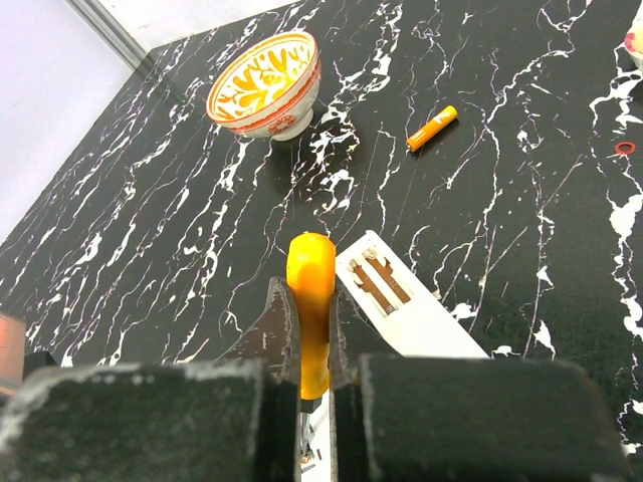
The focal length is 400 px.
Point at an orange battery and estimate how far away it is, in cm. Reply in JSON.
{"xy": [443, 119], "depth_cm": 29.1}
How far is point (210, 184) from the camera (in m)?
0.40
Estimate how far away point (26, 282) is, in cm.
46.9
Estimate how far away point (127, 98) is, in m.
0.65
